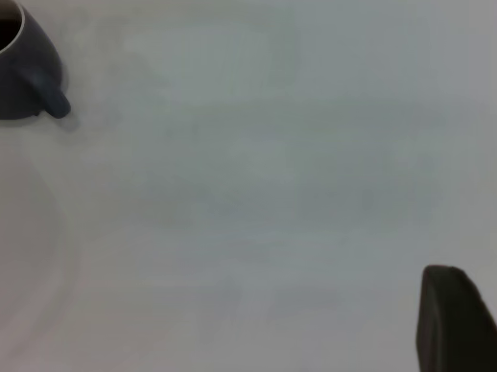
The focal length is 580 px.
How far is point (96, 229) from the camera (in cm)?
50.2
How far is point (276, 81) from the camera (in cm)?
58.4
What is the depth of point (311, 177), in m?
0.531
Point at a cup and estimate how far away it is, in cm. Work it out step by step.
Pixel: (13, 59)
Edge pixels: (19, 4), (19, 118)
Apparent size = 118 - 4 = 114 px
Actual size ~ 10.5 cm
Distance = focal length * actual size / apparent size = 580 * 10.5 / 114 = 53.4 cm
